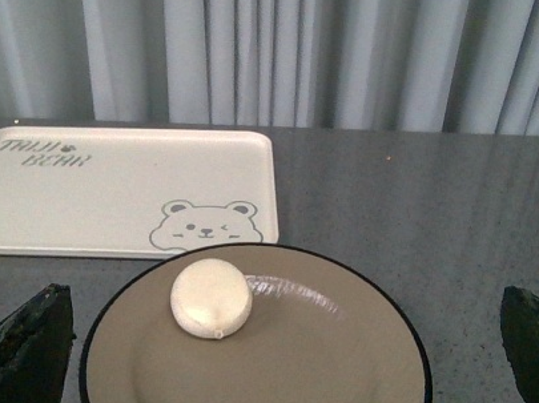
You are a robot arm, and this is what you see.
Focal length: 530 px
Specify the displacement of the fingertips to the plate seen at (309, 402), resolved along the gripper's left-right, up-down and forward-back axes. Measure in inches. Count right and down and forward as positive.
2, 9, 6

